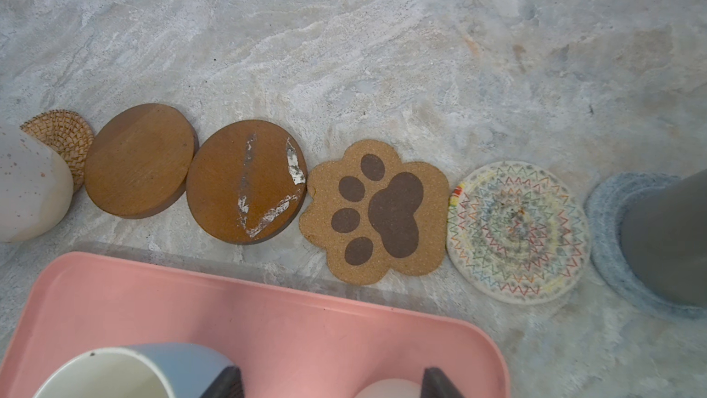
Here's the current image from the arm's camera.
- Can you estimate how wide the paw-print coaster near (x=374, y=218) actually is?
(A) 18.2 cm (B) 5.0 cm (C) 11.8 cm (D) 7.7 cm
- (C)
- I'm wondering how far the rattan coaster near (x=58, y=128) is from the paw-print coaster near (x=374, y=218).
(A) 16.9 cm (B) 33.8 cm
- (B)
